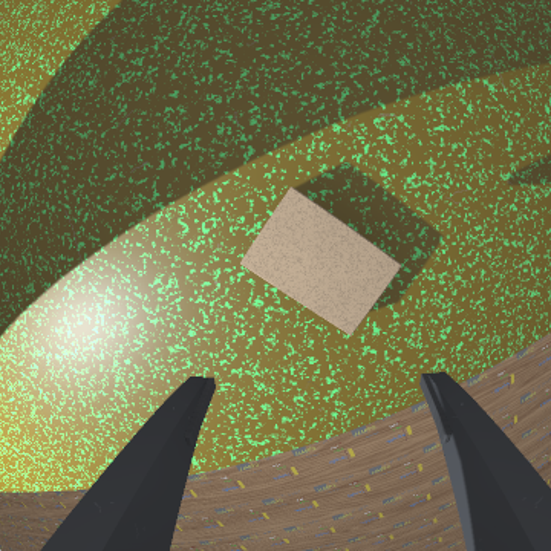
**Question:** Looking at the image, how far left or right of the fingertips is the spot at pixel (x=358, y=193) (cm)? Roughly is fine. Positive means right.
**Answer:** 3

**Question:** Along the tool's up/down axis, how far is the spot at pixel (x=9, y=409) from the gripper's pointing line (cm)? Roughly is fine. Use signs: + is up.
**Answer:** -18

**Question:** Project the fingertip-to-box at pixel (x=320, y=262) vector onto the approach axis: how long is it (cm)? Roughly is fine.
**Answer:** 11

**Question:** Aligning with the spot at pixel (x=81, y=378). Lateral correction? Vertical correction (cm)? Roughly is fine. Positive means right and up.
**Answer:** [-22, -11]

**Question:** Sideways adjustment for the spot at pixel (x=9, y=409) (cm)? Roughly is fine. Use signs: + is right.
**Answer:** -36

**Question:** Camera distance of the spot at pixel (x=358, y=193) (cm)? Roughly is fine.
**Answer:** 24

